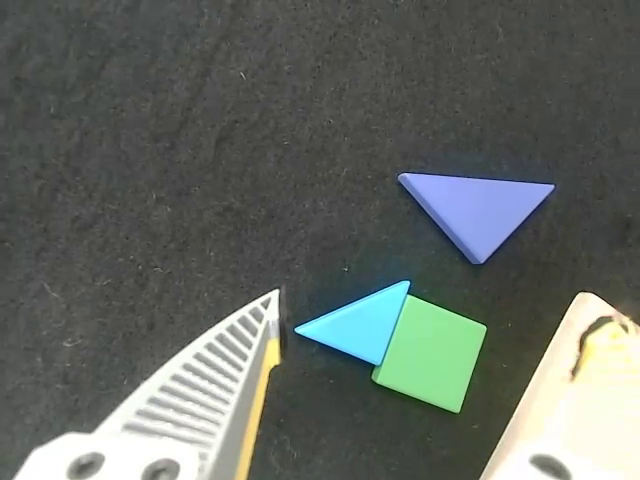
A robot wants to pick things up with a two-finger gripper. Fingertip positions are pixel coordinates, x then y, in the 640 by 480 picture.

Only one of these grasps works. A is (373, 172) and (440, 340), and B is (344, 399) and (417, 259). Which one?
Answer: B

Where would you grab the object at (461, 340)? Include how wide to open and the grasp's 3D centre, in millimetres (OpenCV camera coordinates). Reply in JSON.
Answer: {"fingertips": [[355, 406], [426, 263]], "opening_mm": 61, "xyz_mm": [32, 38, 174]}

